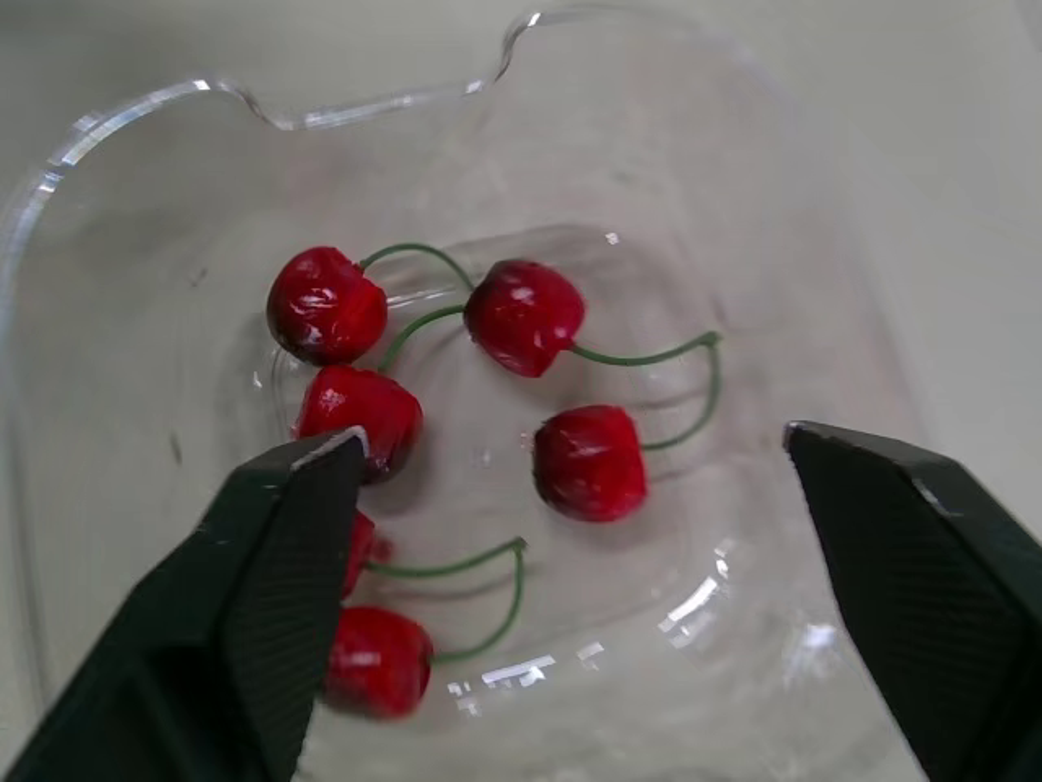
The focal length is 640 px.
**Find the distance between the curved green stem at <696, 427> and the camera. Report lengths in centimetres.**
That's 18.3 cm.

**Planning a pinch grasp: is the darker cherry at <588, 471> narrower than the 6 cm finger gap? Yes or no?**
yes

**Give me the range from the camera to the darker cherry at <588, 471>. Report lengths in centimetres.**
It's roughly 16.2 cm from the lens.

